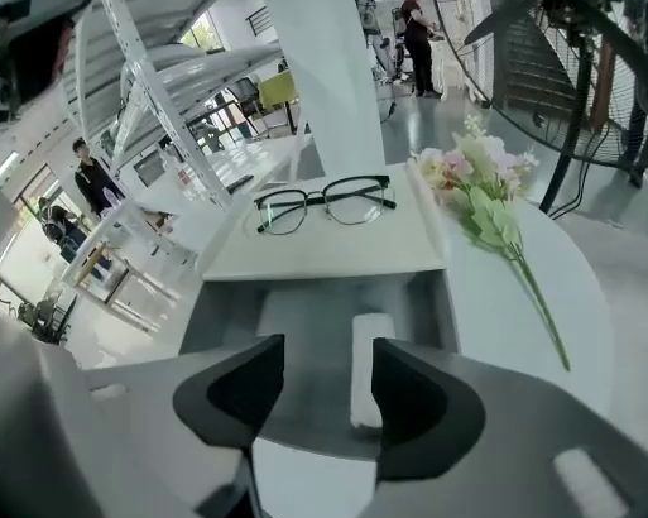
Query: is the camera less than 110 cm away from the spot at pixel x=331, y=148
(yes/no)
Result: Yes
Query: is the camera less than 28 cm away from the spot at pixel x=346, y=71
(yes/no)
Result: No
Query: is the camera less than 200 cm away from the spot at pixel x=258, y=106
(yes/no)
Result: No
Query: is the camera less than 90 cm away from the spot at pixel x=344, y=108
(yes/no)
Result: Yes
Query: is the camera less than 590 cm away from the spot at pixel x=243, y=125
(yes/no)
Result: Yes
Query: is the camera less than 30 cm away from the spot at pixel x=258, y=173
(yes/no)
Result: No
